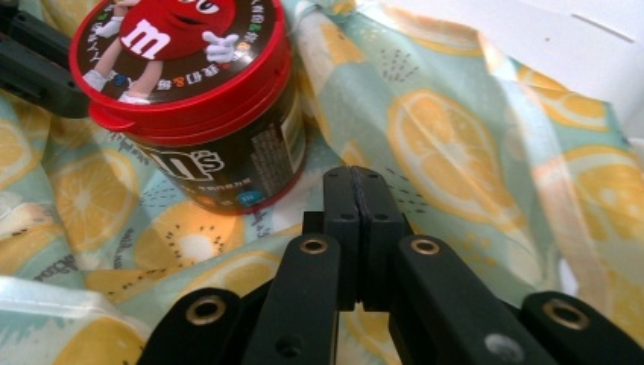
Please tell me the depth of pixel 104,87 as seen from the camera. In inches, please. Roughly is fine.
The camera is 3 in from pixel 104,87.

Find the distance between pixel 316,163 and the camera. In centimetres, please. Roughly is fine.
Approximately 16 cm.

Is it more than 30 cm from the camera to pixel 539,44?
No

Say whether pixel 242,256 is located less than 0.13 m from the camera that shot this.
Yes

